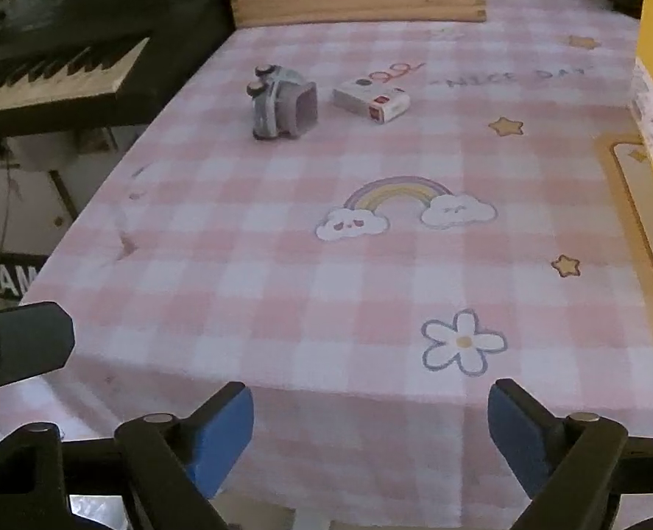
Q1. Between point (362,353) and point (99,163), which is further from where the shot was taken?
A1. point (99,163)

Q2. From this vantage point, how far off is point (456,335)? In inches, please. Digits only.
A2. 10.0

Q3. Check whether point (308,303) lies at a greater depth than point (478,391).
A3. Yes

